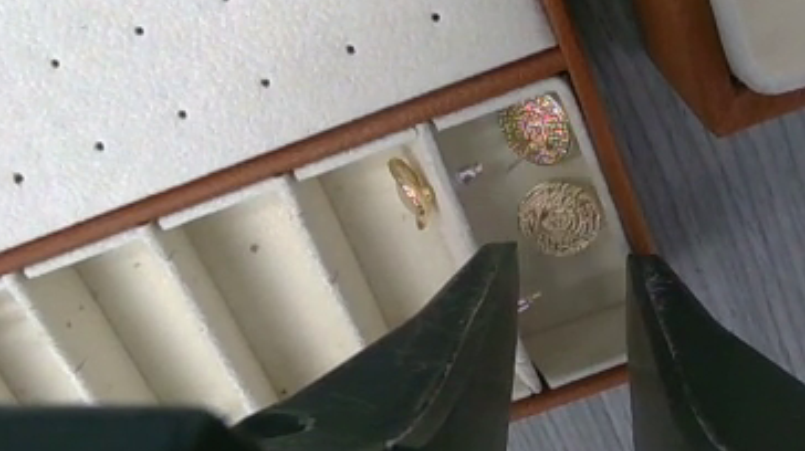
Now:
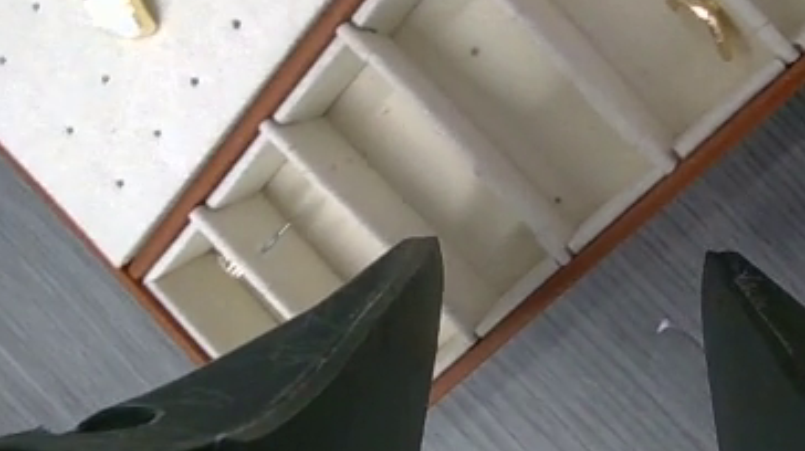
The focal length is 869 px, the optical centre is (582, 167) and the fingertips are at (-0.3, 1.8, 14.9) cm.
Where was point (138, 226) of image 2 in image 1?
out of view
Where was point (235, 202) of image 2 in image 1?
out of view
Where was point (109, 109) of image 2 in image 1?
out of view
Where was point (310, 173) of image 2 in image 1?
[37, 320]
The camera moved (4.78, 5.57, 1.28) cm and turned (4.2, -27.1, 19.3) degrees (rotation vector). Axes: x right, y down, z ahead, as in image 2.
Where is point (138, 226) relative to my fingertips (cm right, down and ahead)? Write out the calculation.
Same point in image 1: out of view, so can't triangulate
Depth by eye ~ 16.7 cm
Right of the camera = (x - centre x) * depth / focal length = (138 - 582) * 16.7 / 869 = -8.5 cm
Down from the camera = (y - centre y) * depth / focal length = (226 - 167) * 16.7 / 869 = 1.1 cm
Offset = (right, down, depth) - fingertips = (-8.5, 1.1, 16.7) - (-0.3, 1.8, 14.9) = (-8.2, -0.7, 1.8) cm
Would closing now pinch that exact spot? no
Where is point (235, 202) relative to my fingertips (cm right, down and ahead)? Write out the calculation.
Same point in image 1: out of view, so can't triangulate
Depth by eye ~ 16.8 cm
Right of the camera = (x - centre x) * depth / focal length = (235 - 582) * 16.8 / 869 = -6.7 cm
Down from the camera = (y - centre y) * depth / focal length = (202 - 167) * 16.8 / 869 = 0.7 cm
Offset = (right, down, depth) - fingertips = (-6.7, 0.7, 16.8) - (-0.3, 1.8, 14.9) = (-6.4, -1.1, 1.9) cm
Would closing now pinch that exact spot? no
